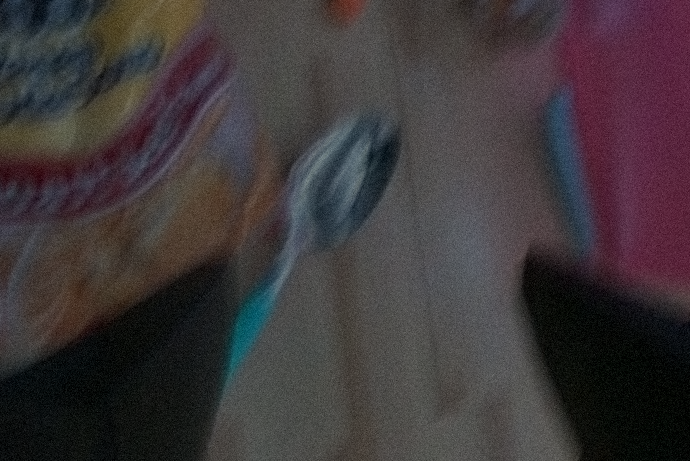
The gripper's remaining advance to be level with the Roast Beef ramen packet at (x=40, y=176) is 37 mm.
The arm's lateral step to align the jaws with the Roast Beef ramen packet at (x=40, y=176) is 83 mm to the left.
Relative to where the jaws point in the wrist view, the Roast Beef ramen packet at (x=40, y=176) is 9 mm up.
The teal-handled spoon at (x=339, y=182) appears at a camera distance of 219 mm.
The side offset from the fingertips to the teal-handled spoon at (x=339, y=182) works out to 9 mm to the left.
